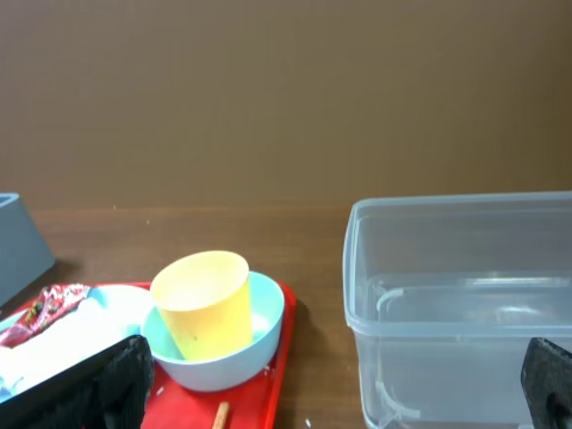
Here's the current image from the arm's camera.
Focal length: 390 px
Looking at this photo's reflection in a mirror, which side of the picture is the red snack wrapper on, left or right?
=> right
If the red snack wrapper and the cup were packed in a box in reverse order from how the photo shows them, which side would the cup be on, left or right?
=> left
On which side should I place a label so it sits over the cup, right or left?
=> left
